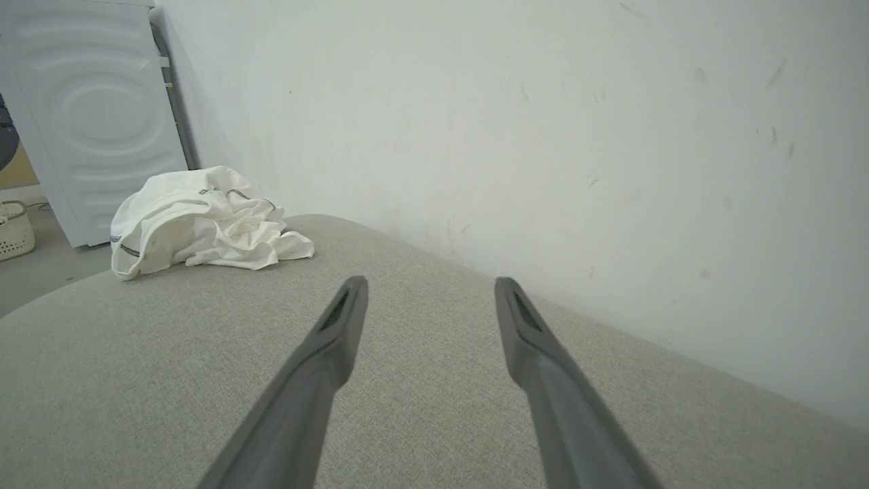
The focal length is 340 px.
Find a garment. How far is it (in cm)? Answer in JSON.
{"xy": [200, 221], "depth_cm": 39.6}
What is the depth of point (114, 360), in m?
0.280
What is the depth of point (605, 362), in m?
0.302
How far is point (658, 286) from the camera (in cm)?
42.5
